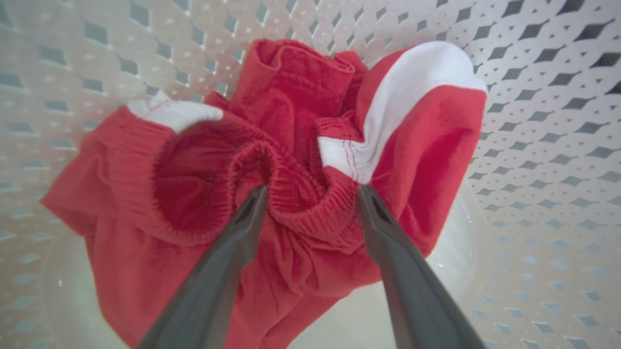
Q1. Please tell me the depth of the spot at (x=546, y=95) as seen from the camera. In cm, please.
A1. 9.5

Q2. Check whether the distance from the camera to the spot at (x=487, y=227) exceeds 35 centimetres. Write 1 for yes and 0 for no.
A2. 0

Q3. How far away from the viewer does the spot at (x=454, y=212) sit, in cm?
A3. 16.0

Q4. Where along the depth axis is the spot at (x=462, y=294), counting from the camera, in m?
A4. 0.146

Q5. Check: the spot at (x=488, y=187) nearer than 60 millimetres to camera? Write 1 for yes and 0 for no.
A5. 0

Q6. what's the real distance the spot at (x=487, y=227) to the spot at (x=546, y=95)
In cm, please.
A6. 8.3

